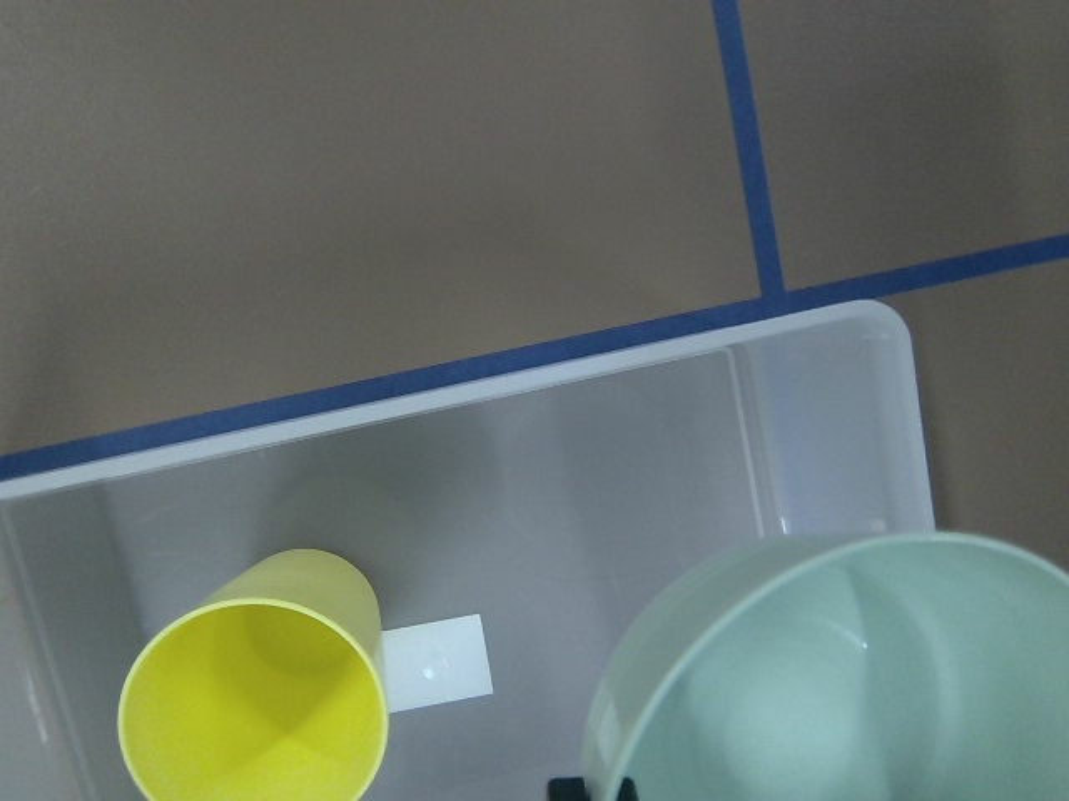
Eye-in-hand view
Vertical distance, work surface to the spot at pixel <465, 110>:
0.0 cm
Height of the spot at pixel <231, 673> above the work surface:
2.6 cm
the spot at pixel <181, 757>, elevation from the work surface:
6.6 cm
